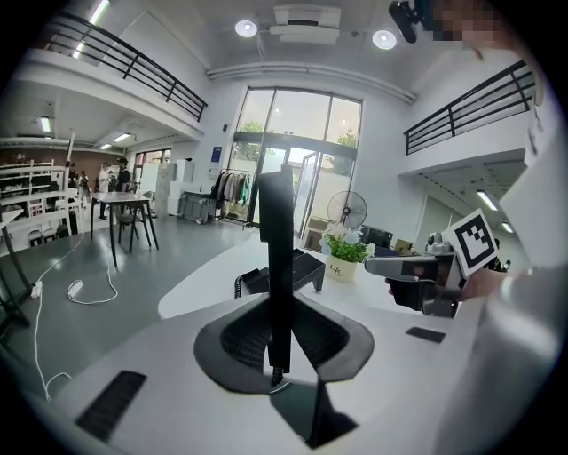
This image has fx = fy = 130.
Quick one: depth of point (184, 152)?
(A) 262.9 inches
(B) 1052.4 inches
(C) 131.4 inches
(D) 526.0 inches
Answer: C
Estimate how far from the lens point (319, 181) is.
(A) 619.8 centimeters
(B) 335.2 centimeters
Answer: B
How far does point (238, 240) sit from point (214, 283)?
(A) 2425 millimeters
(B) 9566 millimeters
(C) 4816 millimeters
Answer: A
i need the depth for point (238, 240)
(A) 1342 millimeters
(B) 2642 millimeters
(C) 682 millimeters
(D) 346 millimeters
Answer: B
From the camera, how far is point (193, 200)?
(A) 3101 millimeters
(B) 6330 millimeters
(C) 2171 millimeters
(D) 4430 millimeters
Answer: A
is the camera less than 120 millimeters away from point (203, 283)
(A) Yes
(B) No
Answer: B
